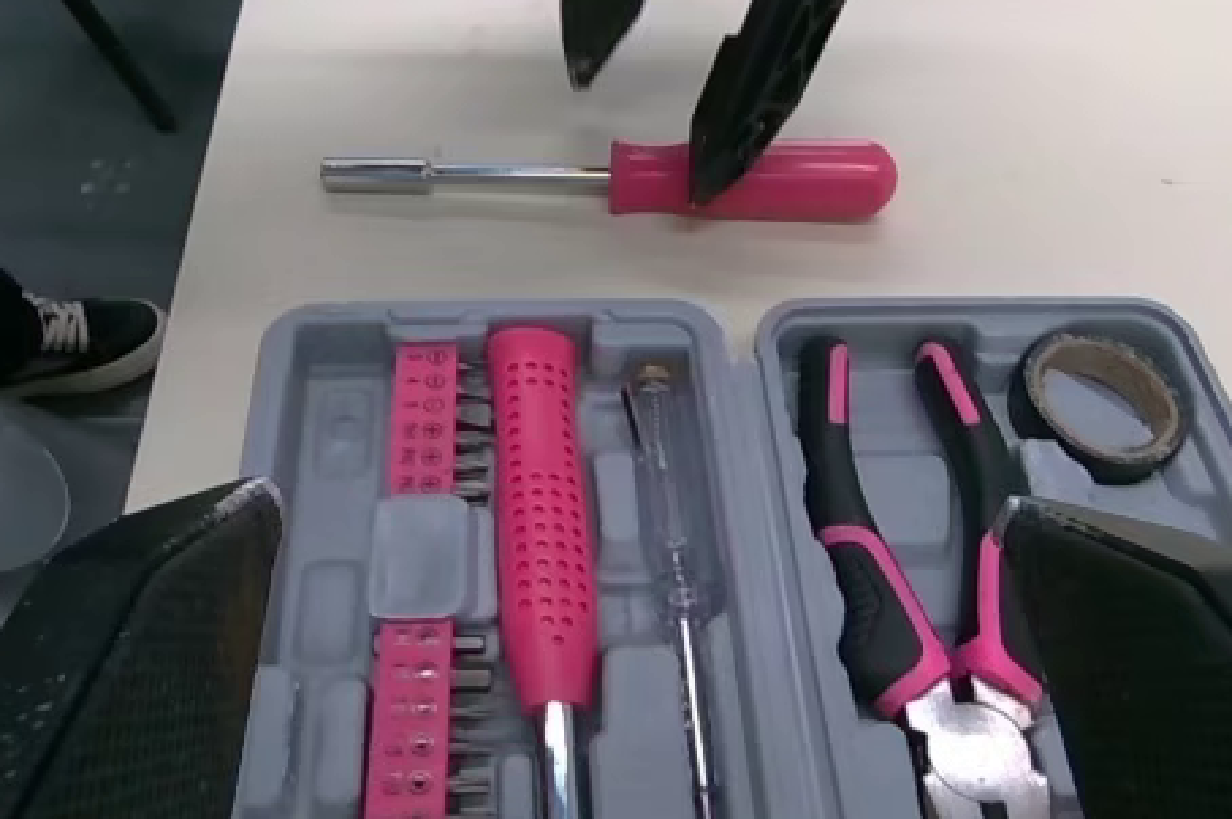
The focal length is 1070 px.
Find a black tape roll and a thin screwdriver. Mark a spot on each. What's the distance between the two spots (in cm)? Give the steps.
Black tape roll: at (1116, 364), depth ~ 28.5 cm
Thin screwdriver: at (801, 180), depth ~ 32.0 cm
Offset in the image plane ~ 9.7 cm
Depth offset = 32.0 - 28.5 = 3.5 cm
Distance = sqrt(offset in the image plane**2 + depth offset**2) = sqrt(9.7**2 + 3.5**2) = 10.3 cm
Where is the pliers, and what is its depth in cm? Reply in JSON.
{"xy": [964, 698], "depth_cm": 23.1}
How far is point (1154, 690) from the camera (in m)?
0.08
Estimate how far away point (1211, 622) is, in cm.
6.9
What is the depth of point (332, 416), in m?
0.28
